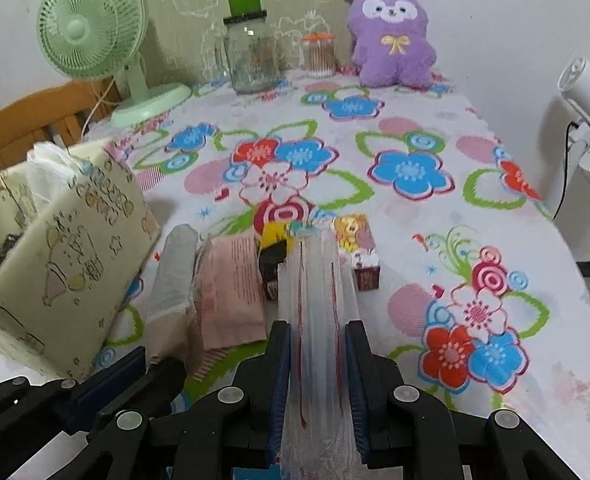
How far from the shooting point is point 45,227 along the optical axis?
5.91 inches

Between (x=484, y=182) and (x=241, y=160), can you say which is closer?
(x=484, y=182)

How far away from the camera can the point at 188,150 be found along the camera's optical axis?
0.391m

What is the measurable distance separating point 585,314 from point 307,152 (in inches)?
11.67

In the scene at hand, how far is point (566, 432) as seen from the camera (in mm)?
110

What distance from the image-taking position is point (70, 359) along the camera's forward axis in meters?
0.161

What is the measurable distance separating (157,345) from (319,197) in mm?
189

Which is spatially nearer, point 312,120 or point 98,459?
point 98,459

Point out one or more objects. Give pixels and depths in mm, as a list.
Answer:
- pink packet [232,293]: 207 mm

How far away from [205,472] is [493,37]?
29.67 inches

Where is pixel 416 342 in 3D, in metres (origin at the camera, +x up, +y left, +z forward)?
(-0.058, -0.069, 0.173)

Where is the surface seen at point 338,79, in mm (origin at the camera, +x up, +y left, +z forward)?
(279, -71, 520)

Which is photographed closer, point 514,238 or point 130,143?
point 514,238

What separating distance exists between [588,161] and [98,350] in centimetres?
79.2

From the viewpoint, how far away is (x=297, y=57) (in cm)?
59.1

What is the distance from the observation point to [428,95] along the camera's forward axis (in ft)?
1.431

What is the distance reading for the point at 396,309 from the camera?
191mm

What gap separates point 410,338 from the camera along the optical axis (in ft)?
0.574
